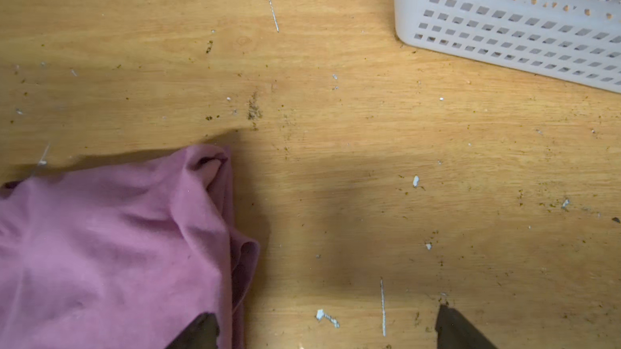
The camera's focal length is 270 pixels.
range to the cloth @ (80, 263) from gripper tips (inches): 6.3
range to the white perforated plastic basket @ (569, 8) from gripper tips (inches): 8.4
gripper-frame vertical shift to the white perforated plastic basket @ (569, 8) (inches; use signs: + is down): -3.9
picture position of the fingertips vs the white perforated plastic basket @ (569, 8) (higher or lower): lower
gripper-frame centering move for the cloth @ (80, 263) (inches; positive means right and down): [-5.8, 1.2]
